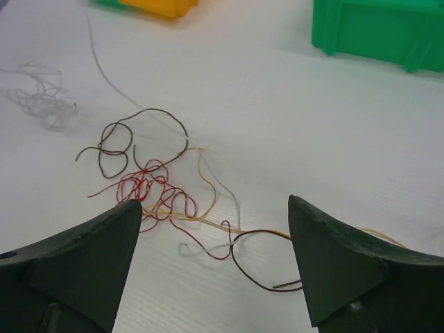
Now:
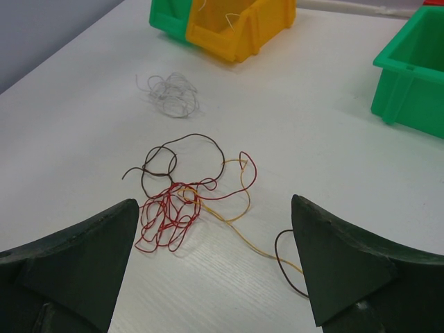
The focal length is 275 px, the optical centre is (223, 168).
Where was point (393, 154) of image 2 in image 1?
[337, 84]
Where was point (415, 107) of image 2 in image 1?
[350, 33]
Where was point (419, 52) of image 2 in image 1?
out of view
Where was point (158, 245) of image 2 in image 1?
hidden
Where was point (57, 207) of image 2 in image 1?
[24, 203]
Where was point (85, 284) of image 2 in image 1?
on the gripper
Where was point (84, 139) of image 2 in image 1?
[34, 129]
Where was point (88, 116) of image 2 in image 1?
[32, 105]
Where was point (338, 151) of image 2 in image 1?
[286, 91]
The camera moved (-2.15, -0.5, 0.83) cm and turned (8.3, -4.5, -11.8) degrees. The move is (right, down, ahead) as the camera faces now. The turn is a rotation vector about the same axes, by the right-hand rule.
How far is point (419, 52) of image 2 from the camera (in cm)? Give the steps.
Match in image 1: out of view, so can't triangulate
Estimated depth ≈ 34.5 cm
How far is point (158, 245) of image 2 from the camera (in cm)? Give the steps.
Match in image 1: hidden, so can't triangulate
Estimated depth ≈ 30.4 cm
